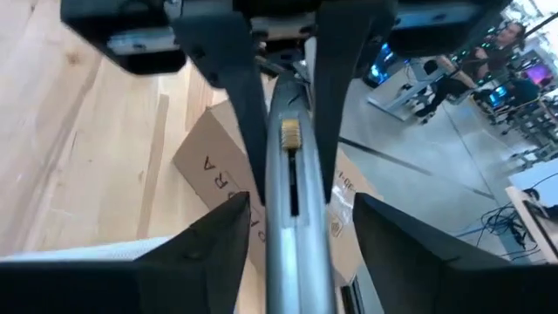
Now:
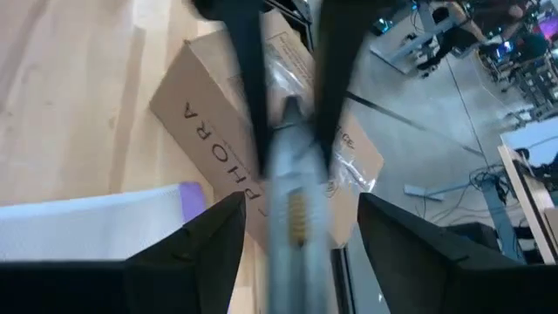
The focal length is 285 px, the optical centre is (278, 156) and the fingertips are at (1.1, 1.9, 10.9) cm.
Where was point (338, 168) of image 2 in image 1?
[341, 209]
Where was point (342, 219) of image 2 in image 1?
[347, 256]
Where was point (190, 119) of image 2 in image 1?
[209, 170]
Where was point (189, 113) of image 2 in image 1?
[208, 166]
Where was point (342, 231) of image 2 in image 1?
[348, 267]
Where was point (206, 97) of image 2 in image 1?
[224, 151]
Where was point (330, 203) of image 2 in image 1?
[336, 242]
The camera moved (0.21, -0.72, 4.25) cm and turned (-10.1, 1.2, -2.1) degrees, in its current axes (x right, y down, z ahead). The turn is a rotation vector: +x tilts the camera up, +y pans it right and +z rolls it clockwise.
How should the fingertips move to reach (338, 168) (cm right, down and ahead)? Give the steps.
In image 1: (341, 209)
Lens distortion: small
With the camera's turn undone = (341, 209) rotated by (10.1, -1.2, 2.1) degrees = (333, 160)
Parallax in y = 160 - 168 = -8 px, too small to triangulate
Estimated depth: about 33.0 cm
Right of the camera = (x - centre x) * depth / focal length = (338 - 278) * 33.0 / 285 = 6.9 cm
Down from the camera = (y - centre y) * depth / focal length = (168 - 156) * 33.0 / 285 = 1.4 cm
Offset = (right, down, depth) - fingertips = (6.9, 1.4, 33.0) - (1.1, 1.9, 10.9) = (5.8, -0.5, 22.1) cm
Would closing now pinch that exact spot? no
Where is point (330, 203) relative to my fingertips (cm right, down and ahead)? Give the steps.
In image 1: (336, 242)
Lens distortion: small
With the camera's turn undone = (336, 242) rotated by (10.1, -1.2, 2.1) degrees = (326, 191)
Parallax in y = 191 - 203 = -12 px
Pixels from centre = 191 - 156 = 35 px
Depth = (focal length * move down - pixels from centre * move ahead) / parallax = (285 * (-0.72) - 35 * 4.25) / (-12) = (-205.2 - 148.75) / (-12) = -353.95 / (-12) = 29.5 cm
Right of the camera = (x - centre x) * depth / focal length = (330 - 278) * 29.5 / 285 = 5.4 cm
Down from the camera = (y - centre y) * depth / focal length = (203 - 156) * 29.5 / 285 = 4.9 cm
Offset = (right, down, depth) - fingertips = (5.4, 4.9, 29.5) - (1.1, 1.9, 10.9) = (4.3, 3.0, 18.6) cm
Would closing now pinch that exact spot? no
